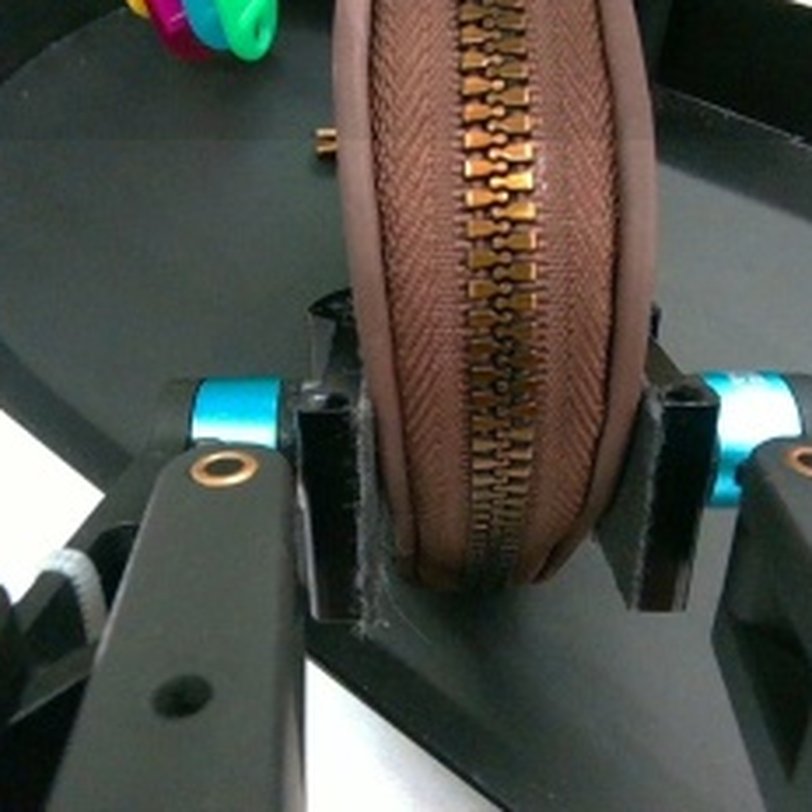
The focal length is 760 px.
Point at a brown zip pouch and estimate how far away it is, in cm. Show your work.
Pixel: (491, 85)
Edges: (354, 282), (651, 271)
Size in the image = √((651 - 354)² + (282 - 271)²) = 297 px
Physical size ≈ 3.0 cm
Distance from the camera = focal length × physical size / size in the image = 760 × 3.0 / 297 = 7.7 cm
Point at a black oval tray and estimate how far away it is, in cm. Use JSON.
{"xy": [78, 190], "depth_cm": 18.5}
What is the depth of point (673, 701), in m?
0.116
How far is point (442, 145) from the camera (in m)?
0.074
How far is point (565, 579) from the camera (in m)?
0.128
